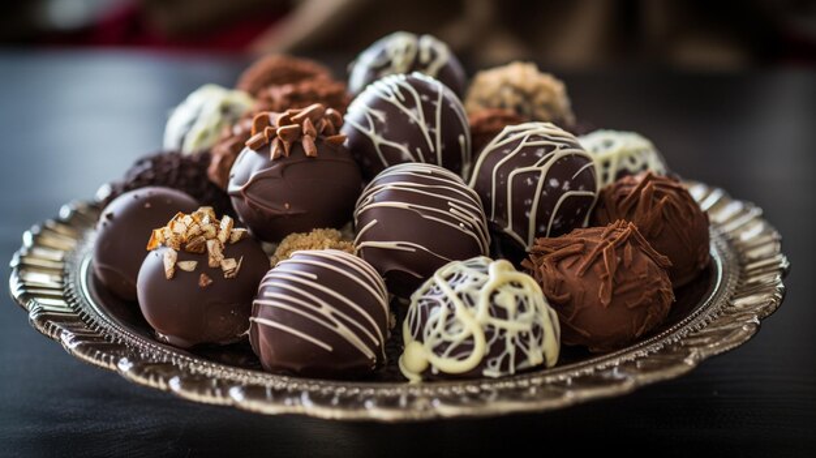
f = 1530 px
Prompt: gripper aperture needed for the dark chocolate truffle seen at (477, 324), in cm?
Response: 3.1 centimetres

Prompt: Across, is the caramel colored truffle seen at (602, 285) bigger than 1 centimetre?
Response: yes

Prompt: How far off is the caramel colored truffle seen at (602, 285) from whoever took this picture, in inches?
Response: 12.5 inches

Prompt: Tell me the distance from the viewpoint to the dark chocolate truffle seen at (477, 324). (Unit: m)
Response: 0.303 metres

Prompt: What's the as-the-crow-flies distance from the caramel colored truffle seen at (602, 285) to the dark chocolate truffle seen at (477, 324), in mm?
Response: 31 millimetres

